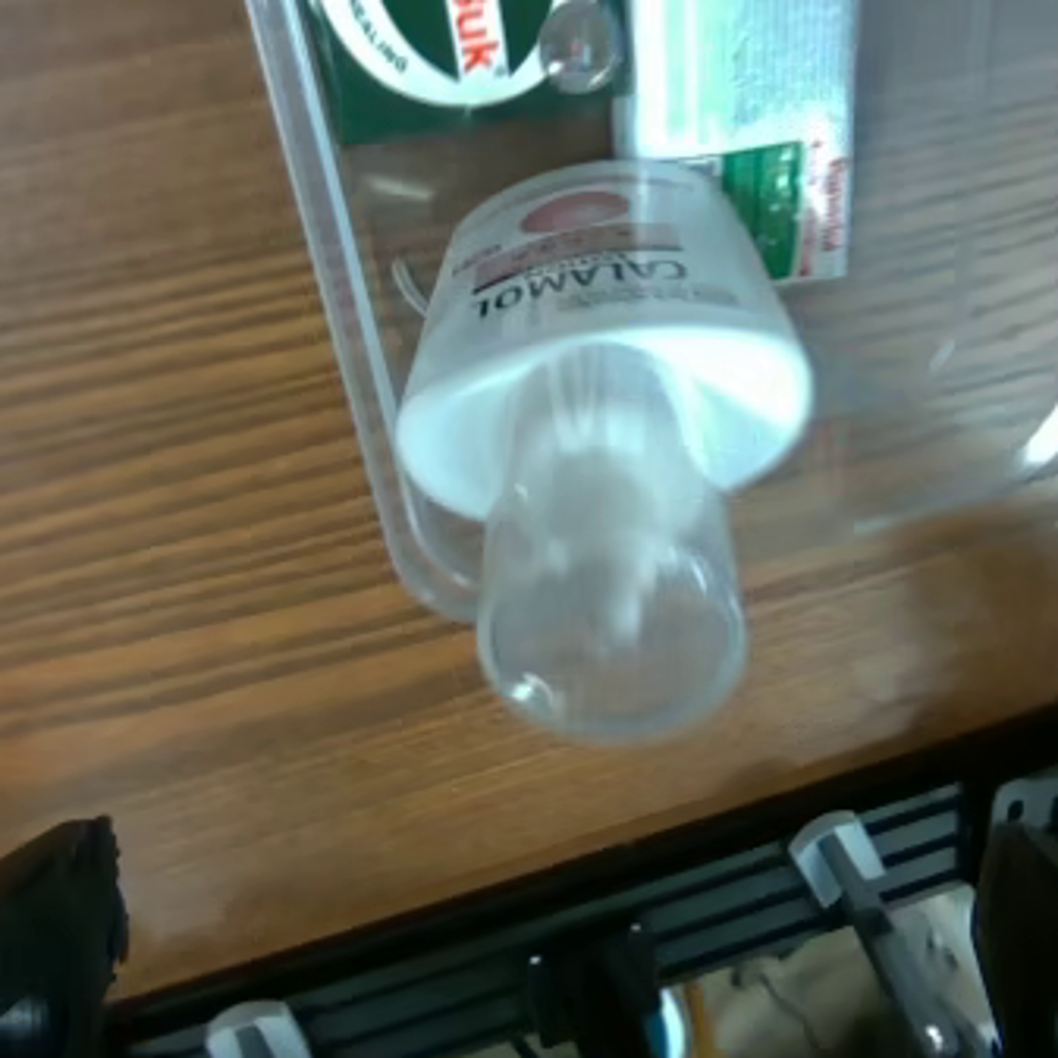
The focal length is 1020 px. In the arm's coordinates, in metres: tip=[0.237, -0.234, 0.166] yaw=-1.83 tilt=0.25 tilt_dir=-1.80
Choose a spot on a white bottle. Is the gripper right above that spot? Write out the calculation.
White bottle: at (604, 403)
Spot straight below the gripper: (481, 673)
Offset right in the picture: about 0.021 m
Offset up in the picture: about 0.026 m
Picture right, in the arm's axes = (cos(yaw), sin(yaw)) = (cos(-1.83), sin(-1.83)) = (-0.256, -0.967)
Picture up, in the arm's axes = (-sin(yaw), cos(yaw)) = (0.967, -0.256)
Move = offset right * picture right + offset up * picture up = 0.021 * (-0.256, -0.967) + 0.026 * (0.967, -0.256) = (0.020, -0.027) m
Goal = tip + move = (0.237, -0.234) + (0.020, -0.027) = (0.257, -0.261) m
Distance to move = sqrt(0.020^2 + (-0.027)^2) = 0.034 m
Lined up (within 0.02 m)? 0.034 >= 0.02, so no
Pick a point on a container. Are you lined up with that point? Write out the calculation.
Container: at (1003, 23)
Spot straight below the gripper: (481, 673)
Offset right in the picture: about 0.161 m
Offset up in the picture: about 0.073 m
Picture right, in the arm's axes = (cos(yaw), sin(yaw)) = (cos(-1.83), sin(-1.83)) = (-0.256, -0.967)
Picture up, in the arm's axes = (-sin(yaw), cos(yaw)) = (0.967, -0.256)
Move = offset right * picture right + offset up * picture up = 0.161 * (-0.256, -0.967) + 0.073 * (0.967, -0.256) = (0.029, -0.174) m
Goal = tip + move = (0.237, -0.234) + (0.029, -0.174) = (0.266, -0.408) m
Distance to move = sqrt(0.029^2 + (-0.174)^2) = 0.176 m
Lined up (within 0.02 m)? 0.176 >= 0.02, so no
